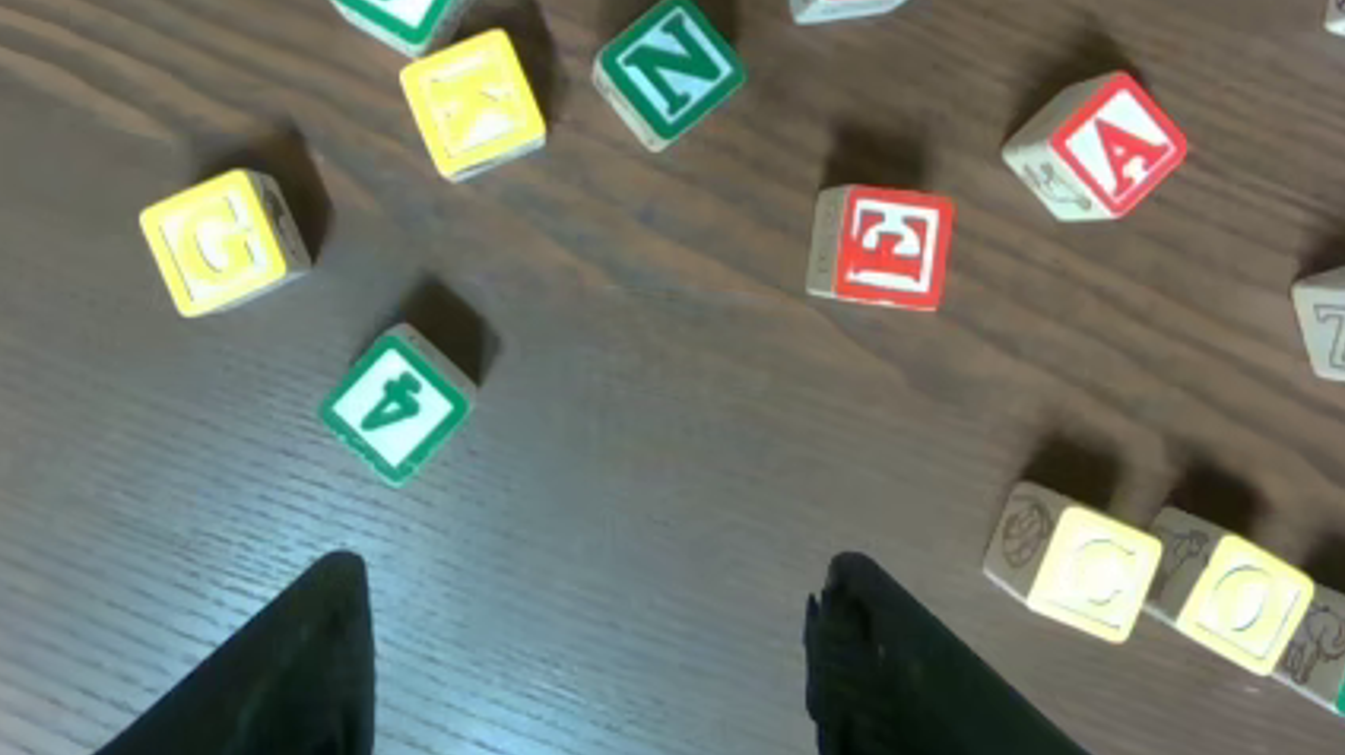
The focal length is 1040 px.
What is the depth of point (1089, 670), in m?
0.303
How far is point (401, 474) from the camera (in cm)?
26.6
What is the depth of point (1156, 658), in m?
0.304
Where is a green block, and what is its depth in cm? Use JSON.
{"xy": [398, 407], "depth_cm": 26.6}
